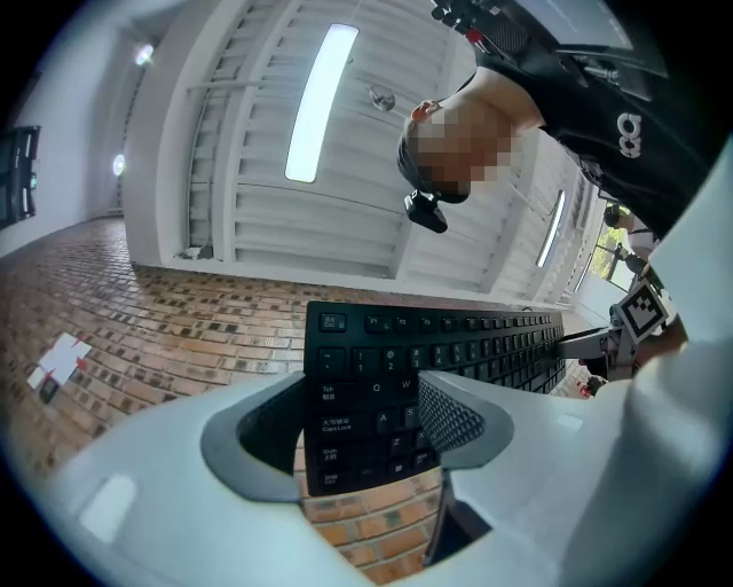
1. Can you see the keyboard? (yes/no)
yes
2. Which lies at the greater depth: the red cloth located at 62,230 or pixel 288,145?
No red cloth in view, so I can't say.
